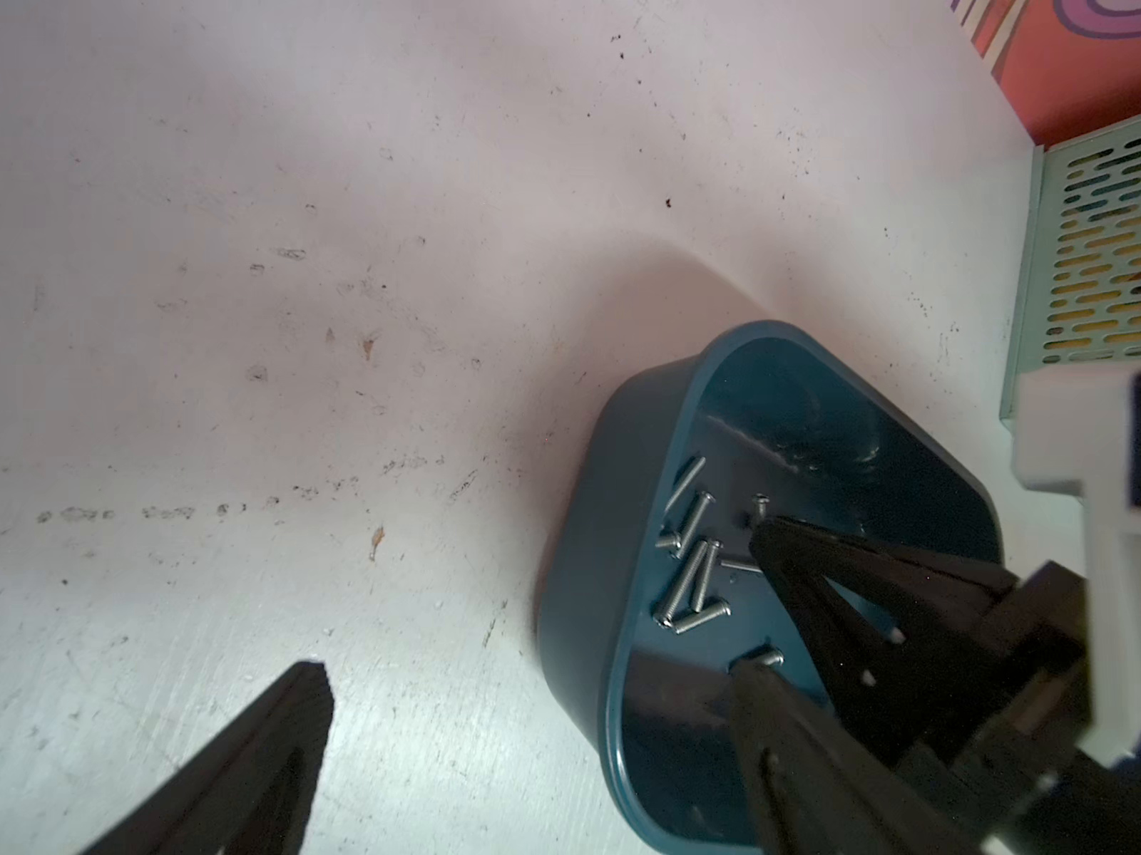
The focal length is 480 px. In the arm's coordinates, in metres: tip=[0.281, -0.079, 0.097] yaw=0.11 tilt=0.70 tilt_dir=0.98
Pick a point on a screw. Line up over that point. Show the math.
Screw: at (679, 589)
Where the gripper would land: (410, 583)
Error right in the picture ≈ 0.126 m
Error up in the picture ≈ -0.019 m
Picture right, in the arm's axes = (cos(yaw), sin(yaw)) = (cos(0.11), sin(0.11)) = (0.994, 0.110)
Picture up, in the arm's axes = (-sin(yaw), cos(yaw)) = (-0.110, 0.994)
Move = error right × picture right + error up × picture up = 0.126 × (0.994, 0.110) + (-0.019) × (-0.110, 0.994) = (0.127, -0.005) m
Target = tip + move = (0.281, -0.079) + (0.127, -0.005) = (0.408, -0.084) m
Distance to move = √(0.127² + (-0.005)²) = 0.127 m
Lined up before moving (within 0.02 m)? 0.127 ≥ 0.02, so no
